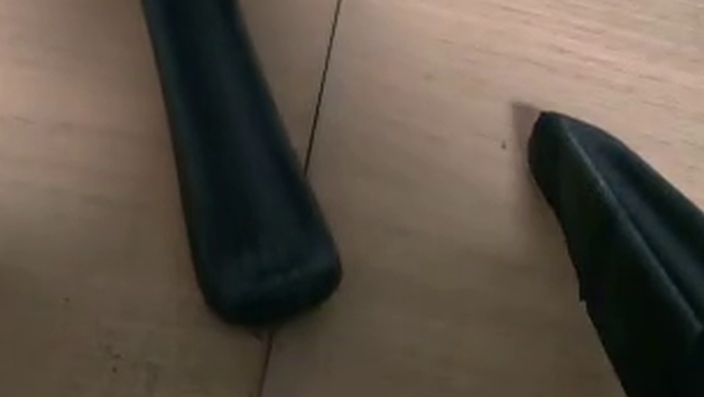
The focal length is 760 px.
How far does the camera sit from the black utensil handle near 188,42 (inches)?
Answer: 5.0 in from the camera.
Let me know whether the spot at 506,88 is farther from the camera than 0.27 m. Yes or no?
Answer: No
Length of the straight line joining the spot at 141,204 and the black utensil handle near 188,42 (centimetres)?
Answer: About 2.9 cm.
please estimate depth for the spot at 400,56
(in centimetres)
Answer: Looks like 14.0 cm.
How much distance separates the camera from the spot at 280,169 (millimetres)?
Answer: Somewhere near 124 mm.
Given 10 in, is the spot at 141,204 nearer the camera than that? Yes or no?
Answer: Yes
